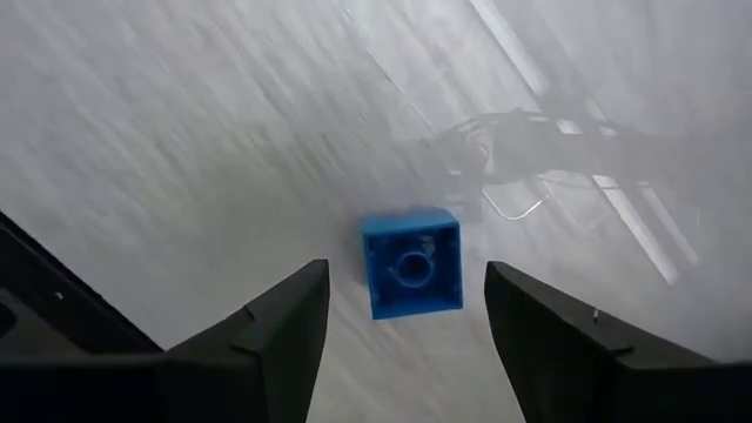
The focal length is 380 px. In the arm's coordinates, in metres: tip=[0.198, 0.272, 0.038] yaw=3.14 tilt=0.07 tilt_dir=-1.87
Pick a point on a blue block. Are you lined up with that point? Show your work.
Blue block: pixel (409, 263)
Where the gripper would land: (404, 245)
Error right in the picture ≈ 0.002 m
Error up in the picture ≈ -0.007 m
Picture right, in the arm's axes = (cos(yaw), sin(yaw)) = (cos(3.14), sin(3.14)) = (-1.000, 0.002)
Picture up, in the arm's axes = (-sin(yaw), cos(yaw)) = (-0.002, -1.000)
Move = error right × picture right + error up × picture up = 0.002 × (-1.000, 0.002) + (-0.007) × (-0.002, -1.000) = (-0.002, 0.007) m
Target = tip + move = (0.198, 0.272) + (-0.002, 0.007) = (0.196, 0.279) m
Distance to move = √((-0.002)² + 0.007²) = 0.007 m
Lined up (within 0.02 m)? 0.007 < 0.02, so yes
